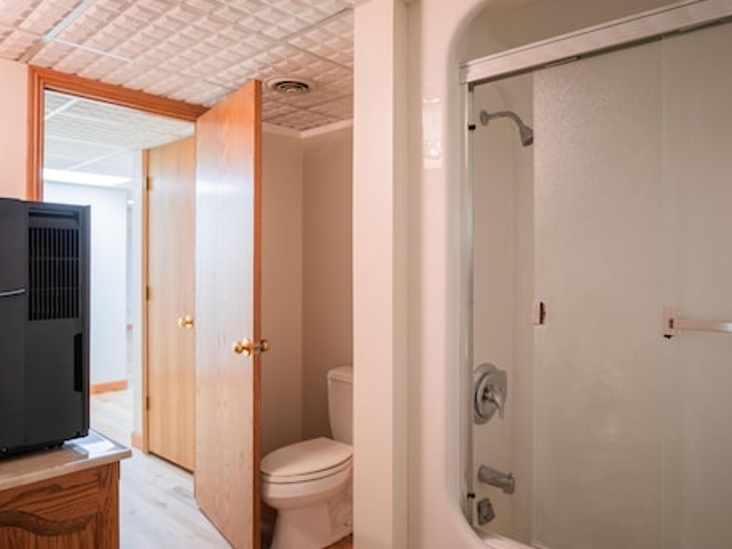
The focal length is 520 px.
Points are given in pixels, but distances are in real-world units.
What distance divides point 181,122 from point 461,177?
1956 millimetres

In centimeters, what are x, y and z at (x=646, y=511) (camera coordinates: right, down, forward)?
(96, 81, 173)

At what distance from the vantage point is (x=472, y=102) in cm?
160

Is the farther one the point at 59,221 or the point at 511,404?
the point at 511,404

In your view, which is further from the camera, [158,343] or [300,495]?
[158,343]

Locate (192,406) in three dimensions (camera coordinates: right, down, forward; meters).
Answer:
(-1.08, 0.82, 3.32)

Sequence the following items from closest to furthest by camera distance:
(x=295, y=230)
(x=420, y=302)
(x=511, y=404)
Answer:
1. (x=420, y=302)
2. (x=511, y=404)
3. (x=295, y=230)

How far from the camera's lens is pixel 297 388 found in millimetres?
3253

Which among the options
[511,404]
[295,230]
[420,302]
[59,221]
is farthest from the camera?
[295,230]

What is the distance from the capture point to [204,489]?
2702 mm

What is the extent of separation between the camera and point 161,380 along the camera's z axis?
3593mm

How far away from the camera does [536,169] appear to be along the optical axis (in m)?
1.91

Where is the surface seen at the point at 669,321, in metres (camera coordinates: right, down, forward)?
(1.03, 0.16, 1.70)

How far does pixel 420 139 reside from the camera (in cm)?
164

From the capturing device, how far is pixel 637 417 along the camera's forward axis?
5.83 feet

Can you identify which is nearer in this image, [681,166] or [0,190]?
[681,166]

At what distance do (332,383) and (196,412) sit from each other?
71 cm

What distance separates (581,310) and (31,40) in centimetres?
230

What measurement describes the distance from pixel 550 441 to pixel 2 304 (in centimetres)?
179

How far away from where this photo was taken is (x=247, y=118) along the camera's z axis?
226 cm

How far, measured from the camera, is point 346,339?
2996mm

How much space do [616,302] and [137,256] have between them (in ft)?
10.4

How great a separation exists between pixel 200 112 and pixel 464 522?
2.36 meters
